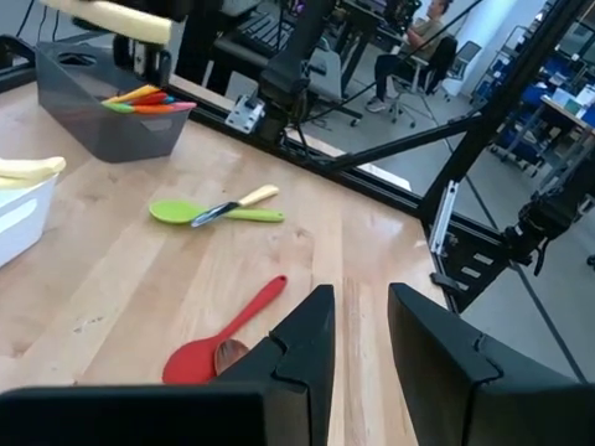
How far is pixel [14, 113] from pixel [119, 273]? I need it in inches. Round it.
13 in.

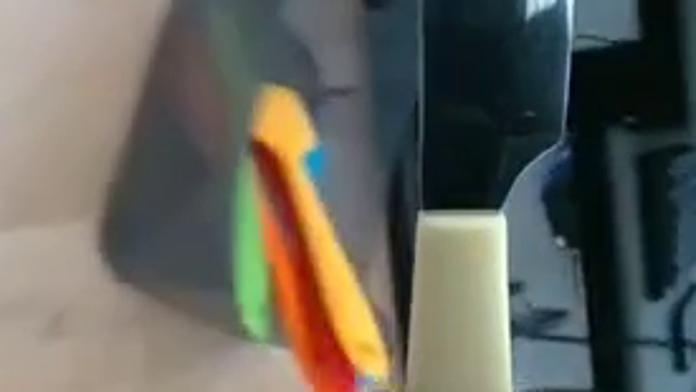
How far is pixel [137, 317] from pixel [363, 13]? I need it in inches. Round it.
8 in.

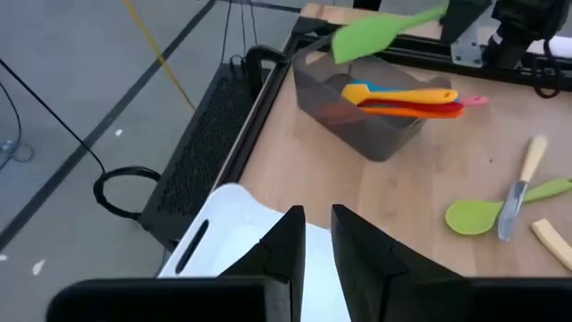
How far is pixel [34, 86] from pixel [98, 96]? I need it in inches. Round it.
19 in.

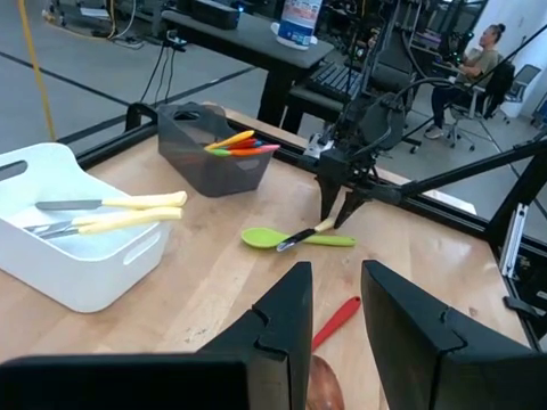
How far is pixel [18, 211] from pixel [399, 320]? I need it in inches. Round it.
21 in.

